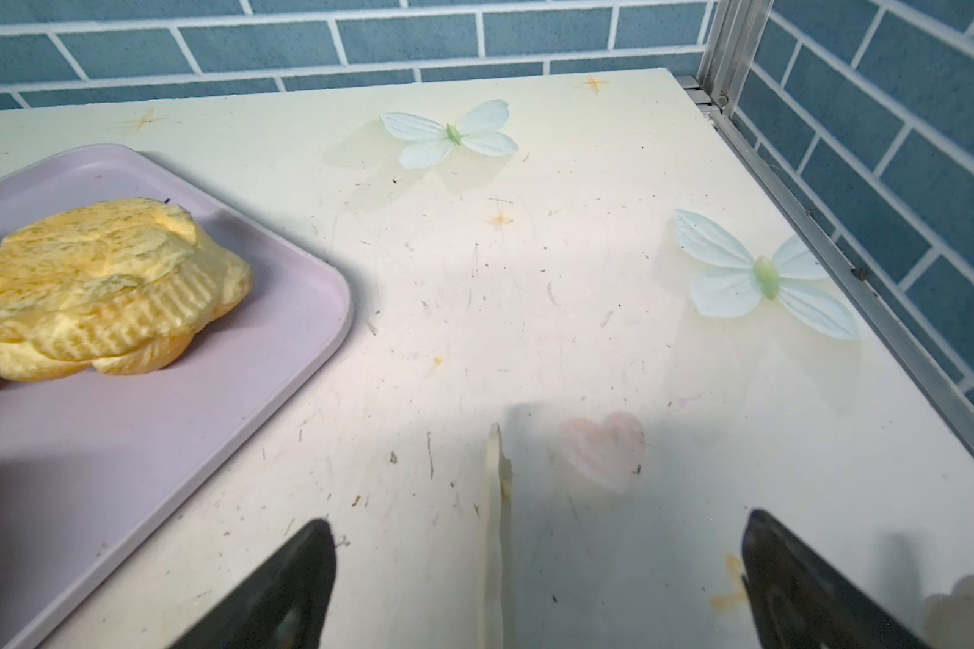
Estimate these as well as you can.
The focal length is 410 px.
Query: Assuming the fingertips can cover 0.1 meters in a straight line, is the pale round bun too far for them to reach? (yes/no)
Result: Yes
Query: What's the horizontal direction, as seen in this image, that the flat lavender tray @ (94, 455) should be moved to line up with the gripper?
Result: right
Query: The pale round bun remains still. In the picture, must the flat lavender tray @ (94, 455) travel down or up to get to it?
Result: up
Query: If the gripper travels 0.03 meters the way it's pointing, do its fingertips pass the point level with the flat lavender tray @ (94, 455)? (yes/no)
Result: No
